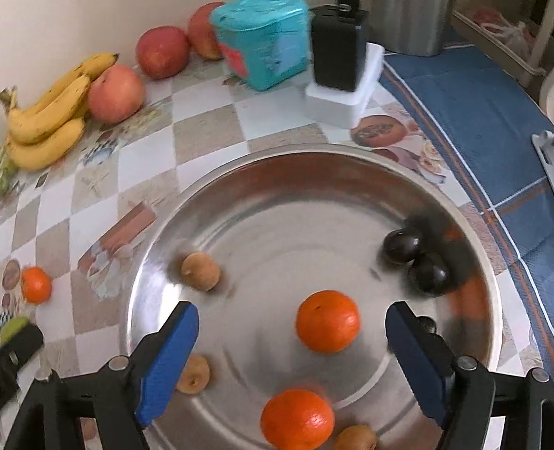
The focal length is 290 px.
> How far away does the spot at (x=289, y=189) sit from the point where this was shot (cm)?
20.5 centimeters
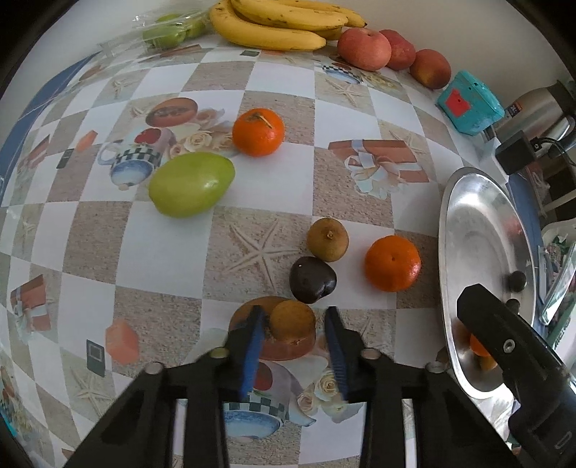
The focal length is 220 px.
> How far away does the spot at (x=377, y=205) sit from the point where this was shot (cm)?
16.1 centimeters
